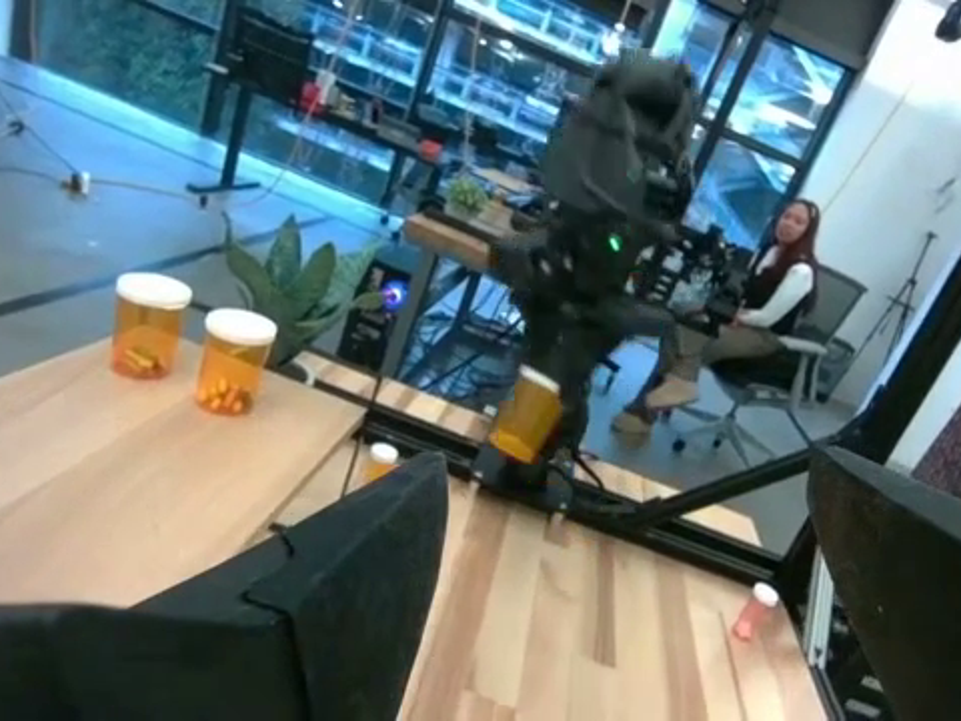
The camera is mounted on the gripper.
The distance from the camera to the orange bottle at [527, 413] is 21 in.
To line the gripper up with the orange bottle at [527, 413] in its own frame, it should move 2 in left and 6 in down.
